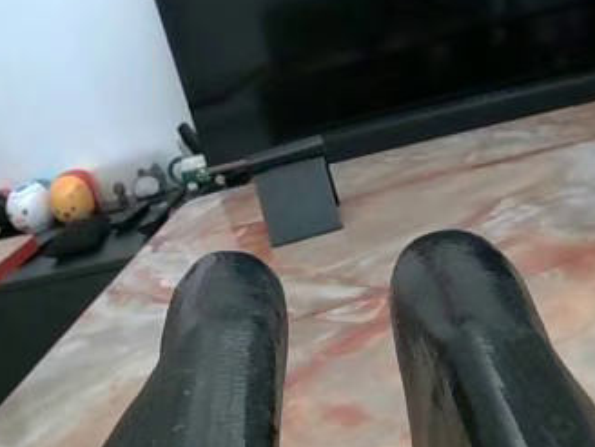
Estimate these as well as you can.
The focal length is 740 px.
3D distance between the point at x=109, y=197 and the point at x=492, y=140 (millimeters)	1135
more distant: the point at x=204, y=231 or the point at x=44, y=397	point at x=204, y=231
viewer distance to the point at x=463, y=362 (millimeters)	76
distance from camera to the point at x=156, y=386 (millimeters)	75
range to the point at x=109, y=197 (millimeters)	1721
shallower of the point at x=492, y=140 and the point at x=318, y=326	point at x=318, y=326
